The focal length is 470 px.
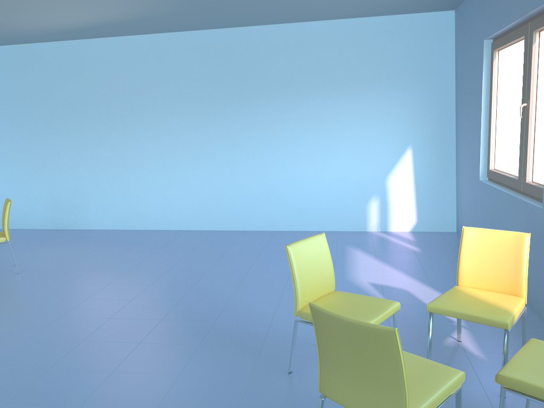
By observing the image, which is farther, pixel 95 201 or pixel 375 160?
pixel 95 201

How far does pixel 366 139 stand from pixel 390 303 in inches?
135

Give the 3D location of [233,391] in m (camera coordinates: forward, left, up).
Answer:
(2.37, 0.19, -0.94)

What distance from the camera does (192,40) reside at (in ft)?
19.2

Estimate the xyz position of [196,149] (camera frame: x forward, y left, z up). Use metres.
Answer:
(5.94, 0.95, 0.69)

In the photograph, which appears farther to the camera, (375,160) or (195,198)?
(195,198)

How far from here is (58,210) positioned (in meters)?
6.51

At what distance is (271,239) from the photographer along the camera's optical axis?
17.9ft

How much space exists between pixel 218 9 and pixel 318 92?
152 cm

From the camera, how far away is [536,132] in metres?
3.34

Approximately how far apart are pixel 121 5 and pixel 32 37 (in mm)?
2012

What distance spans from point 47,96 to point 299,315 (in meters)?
5.33

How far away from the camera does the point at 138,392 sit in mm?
2400

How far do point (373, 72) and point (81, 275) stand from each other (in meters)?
3.87

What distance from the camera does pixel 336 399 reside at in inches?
65.5

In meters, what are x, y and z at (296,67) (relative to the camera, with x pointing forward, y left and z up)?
(5.66, -0.29, 1.64)

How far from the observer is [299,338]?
2.93 m

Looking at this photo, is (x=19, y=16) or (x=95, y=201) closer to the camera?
(x=19, y=16)

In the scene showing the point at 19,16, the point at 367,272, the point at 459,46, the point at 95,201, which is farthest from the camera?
the point at 95,201

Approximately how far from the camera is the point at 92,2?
439cm

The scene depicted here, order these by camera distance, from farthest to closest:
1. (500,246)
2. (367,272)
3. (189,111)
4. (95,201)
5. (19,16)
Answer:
(95,201) > (189,111) > (19,16) > (367,272) > (500,246)

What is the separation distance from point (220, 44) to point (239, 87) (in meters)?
0.58

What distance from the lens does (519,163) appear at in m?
3.53
